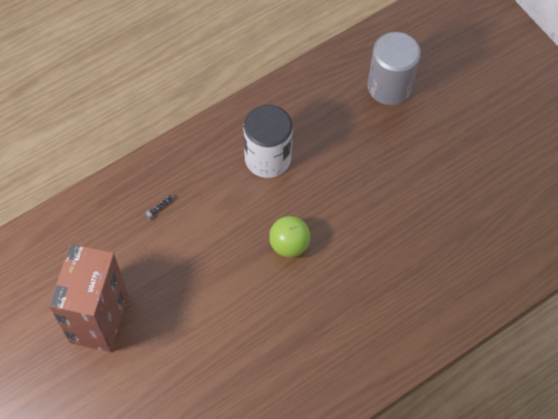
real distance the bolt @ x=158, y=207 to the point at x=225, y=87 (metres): 0.88
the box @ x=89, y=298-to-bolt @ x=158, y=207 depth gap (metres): 0.23
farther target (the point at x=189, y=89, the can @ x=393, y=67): point at x=189, y=89
